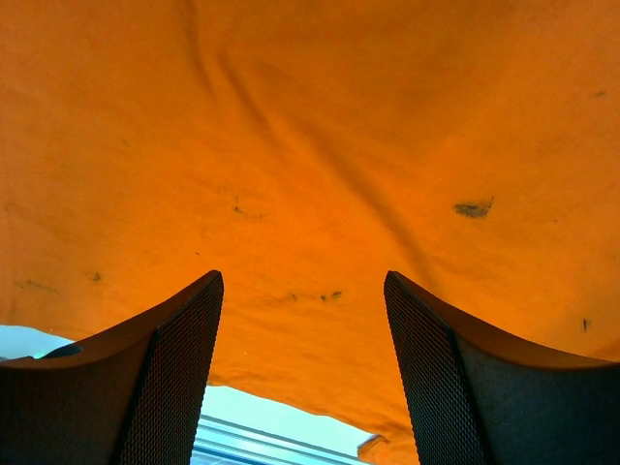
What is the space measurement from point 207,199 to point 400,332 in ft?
0.47

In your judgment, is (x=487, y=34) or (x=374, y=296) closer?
(x=487, y=34)

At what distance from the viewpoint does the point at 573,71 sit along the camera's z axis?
17.7cm

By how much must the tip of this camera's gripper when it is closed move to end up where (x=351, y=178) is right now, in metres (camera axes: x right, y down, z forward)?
(0.026, -0.050, 0.066)

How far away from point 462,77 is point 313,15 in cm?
7.6

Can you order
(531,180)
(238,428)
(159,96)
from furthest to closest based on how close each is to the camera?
(238,428) → (531,180) → (159,96)

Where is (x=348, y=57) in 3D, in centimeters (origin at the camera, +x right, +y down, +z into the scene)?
(1.7, -8.3, 17.7)

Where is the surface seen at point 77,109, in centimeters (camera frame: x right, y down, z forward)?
(-12.2, -6.5, 19.5)

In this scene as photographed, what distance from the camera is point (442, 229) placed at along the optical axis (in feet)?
0.77

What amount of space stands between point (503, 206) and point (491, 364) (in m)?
0.18

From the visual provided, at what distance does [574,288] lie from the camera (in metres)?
0.26

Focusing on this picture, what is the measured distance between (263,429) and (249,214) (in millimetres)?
270

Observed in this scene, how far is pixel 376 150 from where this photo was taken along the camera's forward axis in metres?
0.20

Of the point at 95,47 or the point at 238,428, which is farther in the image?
the point at 238,428

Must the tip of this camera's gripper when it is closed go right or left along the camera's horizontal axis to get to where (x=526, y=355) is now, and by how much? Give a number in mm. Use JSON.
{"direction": "right", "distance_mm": 44}

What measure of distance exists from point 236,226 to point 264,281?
0.05m

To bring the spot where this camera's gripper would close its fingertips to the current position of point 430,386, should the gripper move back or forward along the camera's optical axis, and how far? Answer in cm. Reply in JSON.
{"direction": "back", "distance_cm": 4.9}

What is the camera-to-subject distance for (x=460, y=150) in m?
0.20

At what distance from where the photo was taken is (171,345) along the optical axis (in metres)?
0.10

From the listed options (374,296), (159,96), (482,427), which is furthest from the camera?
(374,296)

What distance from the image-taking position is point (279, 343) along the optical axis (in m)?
0.30

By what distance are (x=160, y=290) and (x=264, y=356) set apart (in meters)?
0.10

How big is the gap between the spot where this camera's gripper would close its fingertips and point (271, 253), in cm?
10.3

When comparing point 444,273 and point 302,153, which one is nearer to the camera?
point 302,153

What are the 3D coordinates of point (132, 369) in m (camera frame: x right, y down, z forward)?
(-0.035, 0.027, 0.074)

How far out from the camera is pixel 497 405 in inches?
2.59

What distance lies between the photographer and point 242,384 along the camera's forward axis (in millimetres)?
342
